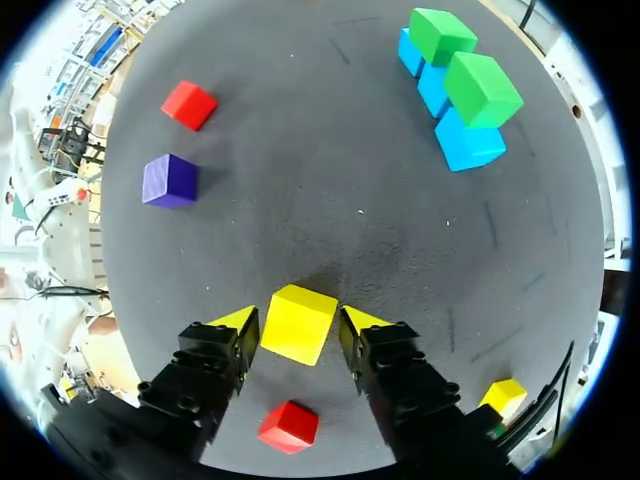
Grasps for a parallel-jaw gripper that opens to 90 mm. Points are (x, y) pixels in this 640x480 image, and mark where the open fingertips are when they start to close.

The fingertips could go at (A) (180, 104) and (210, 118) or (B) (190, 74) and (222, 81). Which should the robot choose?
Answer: A

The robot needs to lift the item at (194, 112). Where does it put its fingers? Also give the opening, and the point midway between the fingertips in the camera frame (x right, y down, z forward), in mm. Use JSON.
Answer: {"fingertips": [[173, 131], [213, 87]], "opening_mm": 51, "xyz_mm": [-97, -106, 138]}

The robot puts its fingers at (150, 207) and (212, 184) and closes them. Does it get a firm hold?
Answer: Yes

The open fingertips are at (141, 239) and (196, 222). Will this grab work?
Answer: No

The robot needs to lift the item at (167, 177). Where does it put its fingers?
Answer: [[149, 207], [214, 180]]

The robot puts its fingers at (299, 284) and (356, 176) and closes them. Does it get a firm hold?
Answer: No

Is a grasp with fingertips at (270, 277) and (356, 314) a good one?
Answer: Yes

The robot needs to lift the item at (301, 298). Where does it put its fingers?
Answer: [[263, 301], [348, 331]]

